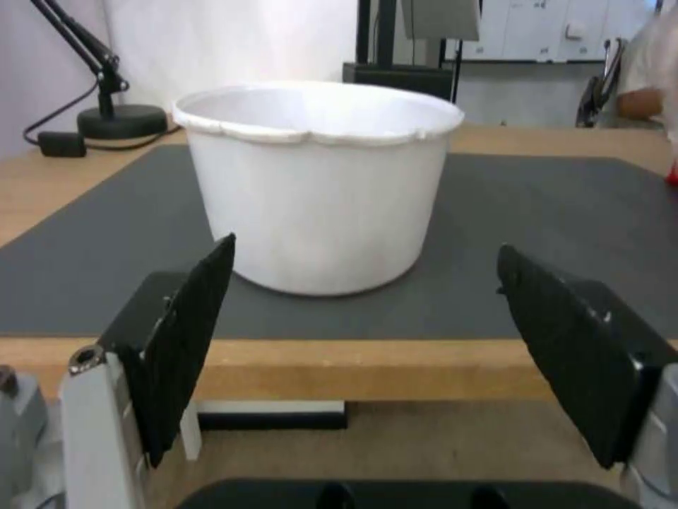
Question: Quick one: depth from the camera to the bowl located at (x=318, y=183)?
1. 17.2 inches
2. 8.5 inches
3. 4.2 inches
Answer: 2

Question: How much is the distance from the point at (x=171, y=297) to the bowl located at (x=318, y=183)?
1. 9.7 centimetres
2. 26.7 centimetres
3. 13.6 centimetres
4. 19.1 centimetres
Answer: 3

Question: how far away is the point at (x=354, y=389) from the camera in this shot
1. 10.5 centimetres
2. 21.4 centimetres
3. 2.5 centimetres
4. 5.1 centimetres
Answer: 2

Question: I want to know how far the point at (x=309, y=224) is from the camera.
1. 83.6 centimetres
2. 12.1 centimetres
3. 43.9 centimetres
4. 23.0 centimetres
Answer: 4

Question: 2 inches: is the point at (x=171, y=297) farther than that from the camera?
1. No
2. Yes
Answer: 2

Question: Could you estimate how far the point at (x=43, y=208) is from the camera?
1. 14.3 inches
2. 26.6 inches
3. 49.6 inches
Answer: 1

